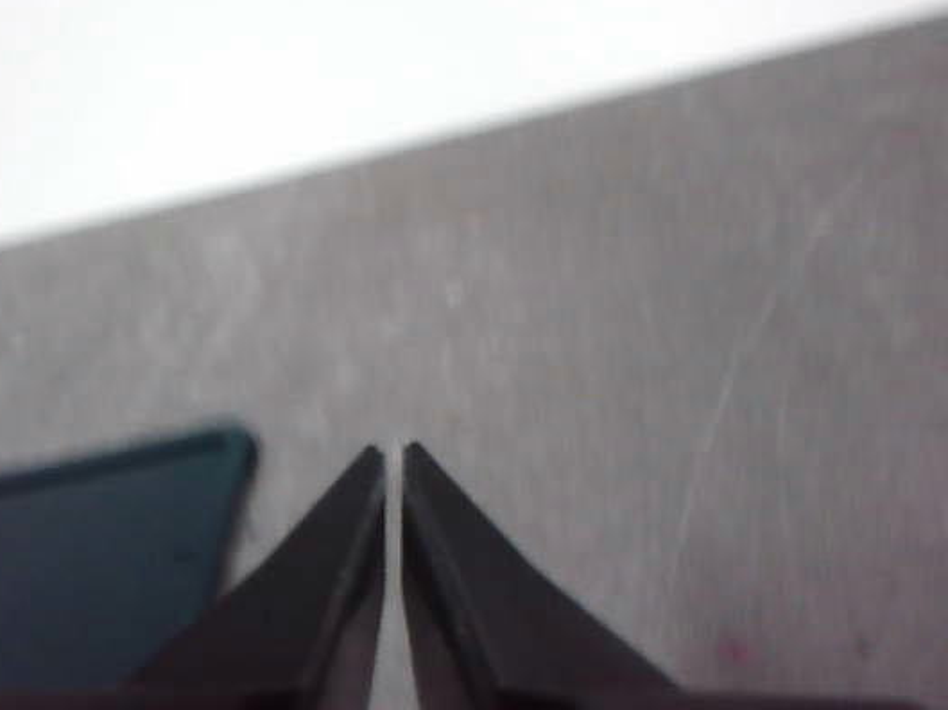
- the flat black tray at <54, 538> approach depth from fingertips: 8.7 inches
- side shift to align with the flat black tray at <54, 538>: left by 6.5 inches
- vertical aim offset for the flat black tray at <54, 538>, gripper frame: down by 7.5 inches
